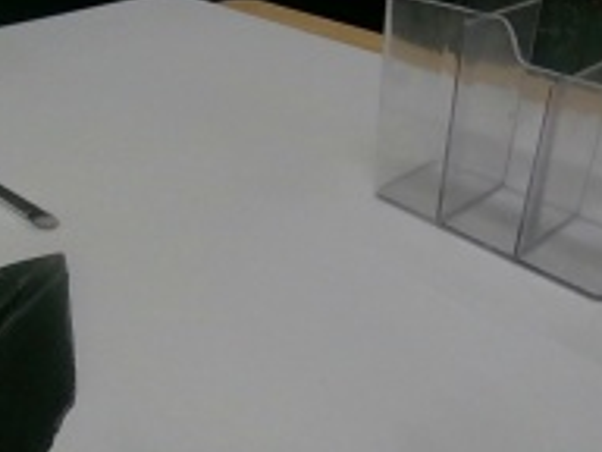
[request] What depth would a depth sensor at the camera report for the spot at pixel column 553, row 249?
A. 287 millimeters B. 1155 millimeters C. 576 millimeters
[reply] A. 287 millimeters
[request] depth from camera for the spot at pixel column 199, row 177
A. 1633 millimeters B. 777 millimeters C. 369 millimeters
[reply] C. 369 millimeters
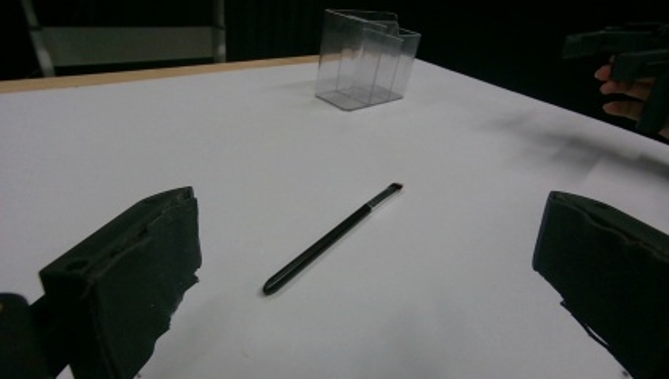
[request] What depth would a depth sensor at the camera report for the spot at pixel column 48, row 62?
A. 2663 millimeters B. 1355 millimeters
[reply] B. 1355 millimeters
[request] depth from camera for the spot at pixel column 404, row 204
A. 517 millimeters B. 269 millimeters
[reply] B. 269 millimeters
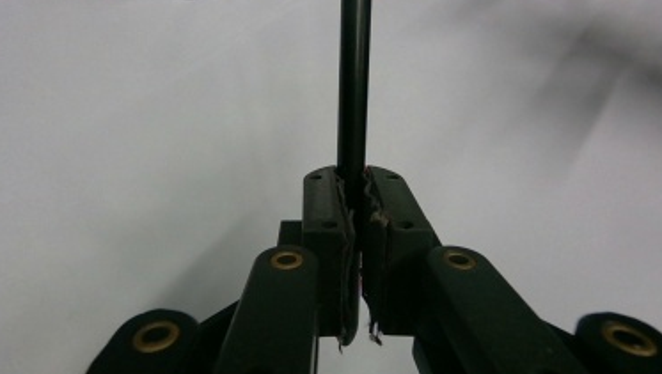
[request] What depth would a depth sensor at the camera report for the spot at pixel column 144, row 110?
A. 188 millimeters B. 101 millimeters C. 54 millimeters D. 29 millimeters
[reply] A. 188 millimeters
[request] depth from camera for the spot at pixel column 41, row 263
A. 203 millimeters B. 103 millimeters C. 145 millimeters
[reply] C. 145 millimeters
